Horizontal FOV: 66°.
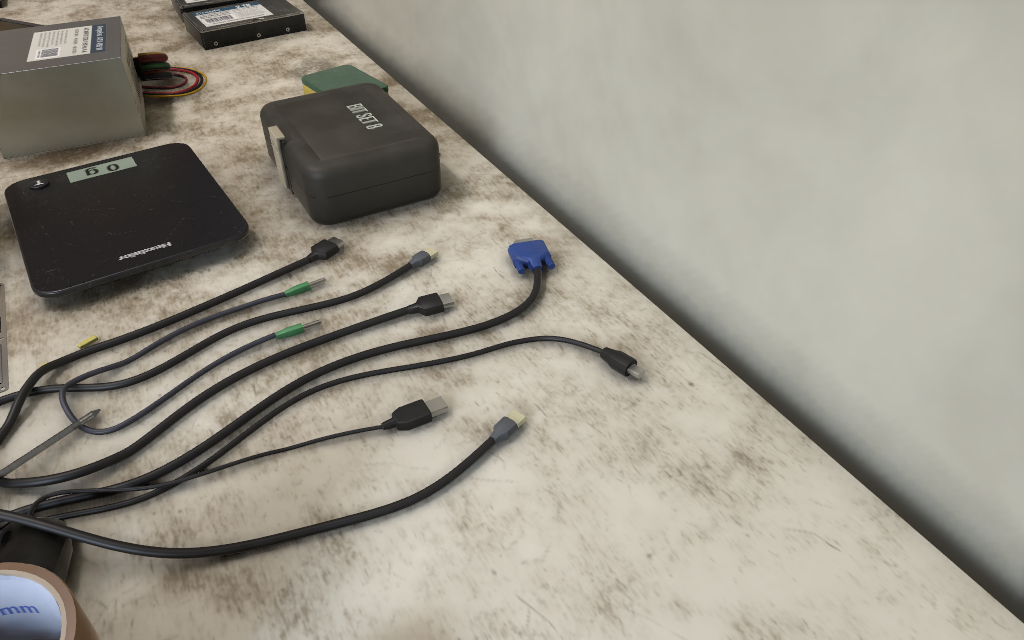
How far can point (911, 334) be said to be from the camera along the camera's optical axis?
1.379ft

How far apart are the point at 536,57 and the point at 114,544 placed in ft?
1.634

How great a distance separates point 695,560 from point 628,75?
344 millimetres

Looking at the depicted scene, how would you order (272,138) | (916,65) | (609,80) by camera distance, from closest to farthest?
1. (916,65)
2. (609,80)
3. (272,138)

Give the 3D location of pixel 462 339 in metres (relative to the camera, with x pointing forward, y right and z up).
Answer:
(0.571, -0.036, -0.014)

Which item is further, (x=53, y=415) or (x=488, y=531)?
(x=53, y=415)

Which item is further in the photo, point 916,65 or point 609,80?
point 609,80

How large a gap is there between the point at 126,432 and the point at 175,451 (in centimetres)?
4.1

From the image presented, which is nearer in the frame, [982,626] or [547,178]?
[982,626]

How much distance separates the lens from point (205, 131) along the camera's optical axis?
34.04 inches

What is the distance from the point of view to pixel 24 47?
83.5cm

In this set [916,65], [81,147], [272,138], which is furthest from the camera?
[81,147]

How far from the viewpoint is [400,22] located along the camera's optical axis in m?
0.956

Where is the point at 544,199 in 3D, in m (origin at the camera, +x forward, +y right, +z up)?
(0.757, 0.031, 0.116)

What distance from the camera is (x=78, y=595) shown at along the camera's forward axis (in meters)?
0.410

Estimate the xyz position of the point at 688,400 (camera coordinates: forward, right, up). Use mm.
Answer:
(517, 116, -53)

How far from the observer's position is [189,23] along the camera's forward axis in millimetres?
1099

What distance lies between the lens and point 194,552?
419 mm

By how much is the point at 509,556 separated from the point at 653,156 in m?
0.310

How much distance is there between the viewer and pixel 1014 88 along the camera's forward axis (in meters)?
0.333

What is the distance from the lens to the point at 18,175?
0.790 metres

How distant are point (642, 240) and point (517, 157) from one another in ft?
0.685

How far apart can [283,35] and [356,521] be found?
88.4cm
